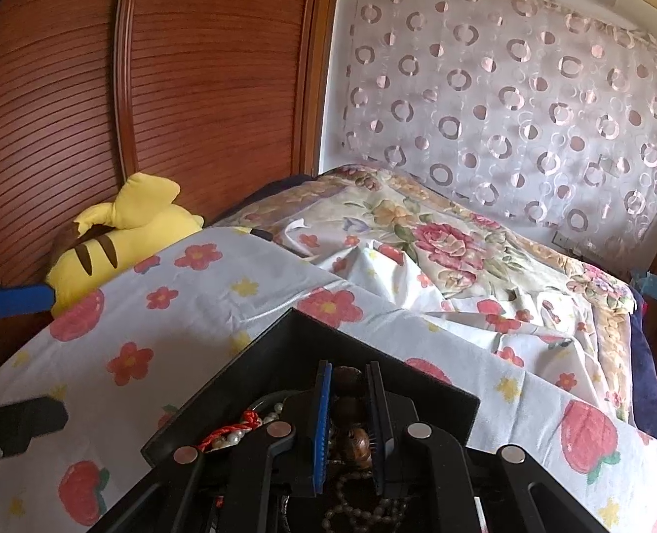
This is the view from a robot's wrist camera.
Along the optical axis, what's the offset from pixel (167, 258) to pixel (201, 88)?
385mm.
Can you measure pixel (295, 163) to pixel (167, 258)?
995mm.
please estimate depth for the box at pixel (231, 392)
155mm.
Need depth of pixel (140, 485) from the camera.
48mm.
How far away does pixel (421, 41) sit from the point where this was shot?
1426mm.
Checking: how far is pixel (308, 422) from my camera right now?
80mm.
Checking: how far is pixel (553, 133) from my camera right now?
1259mm.
